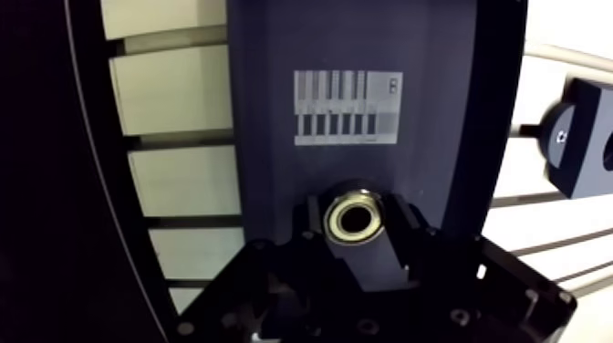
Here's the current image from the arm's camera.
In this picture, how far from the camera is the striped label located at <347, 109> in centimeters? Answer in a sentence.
It's roughly 15.7 centimetres from the lens.
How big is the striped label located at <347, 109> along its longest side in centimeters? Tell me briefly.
close to 5.0 centimetres
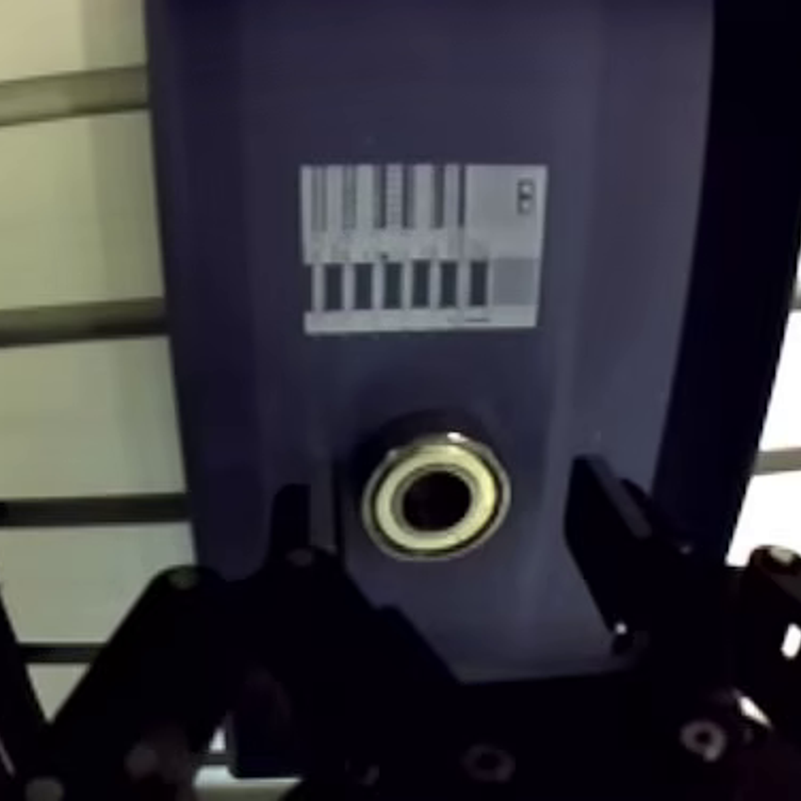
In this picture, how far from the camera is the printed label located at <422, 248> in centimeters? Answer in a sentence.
It's roughly 16.3 centimetres from the lens.
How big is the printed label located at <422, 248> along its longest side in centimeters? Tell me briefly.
close to 5.0 centimetres
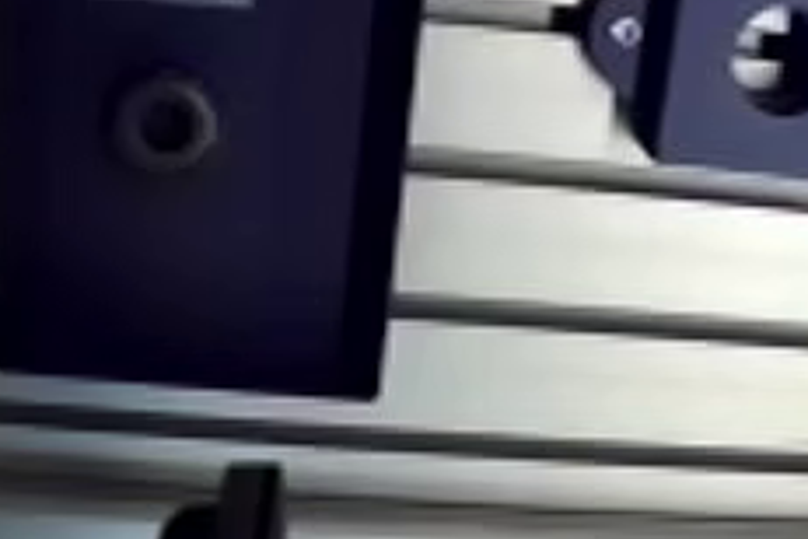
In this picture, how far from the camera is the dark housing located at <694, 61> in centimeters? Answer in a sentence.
It's roughly 39.0 centimetres from the lens.
